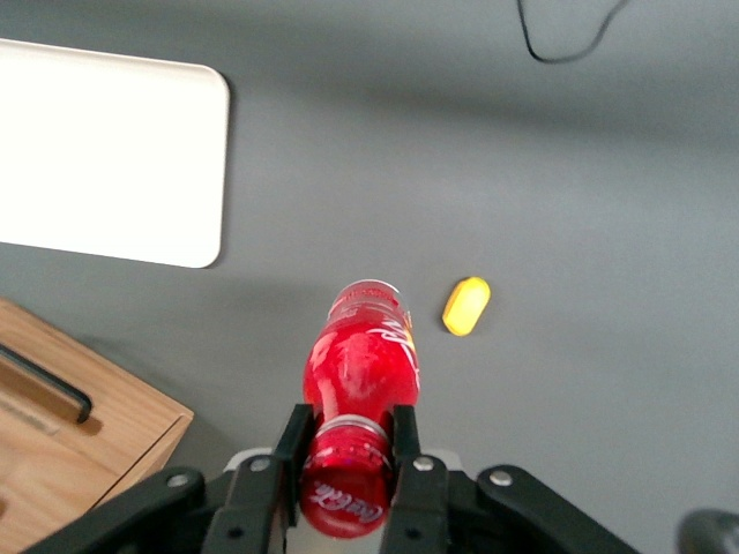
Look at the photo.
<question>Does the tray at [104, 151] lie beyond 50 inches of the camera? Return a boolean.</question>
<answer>False</answer>
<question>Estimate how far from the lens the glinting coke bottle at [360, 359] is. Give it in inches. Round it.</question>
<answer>7 inches</answer>
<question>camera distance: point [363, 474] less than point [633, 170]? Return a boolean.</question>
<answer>True</answer>
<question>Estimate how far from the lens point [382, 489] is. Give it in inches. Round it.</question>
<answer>5 inches</answer>
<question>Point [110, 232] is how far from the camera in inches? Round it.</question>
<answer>25 inches</answer>
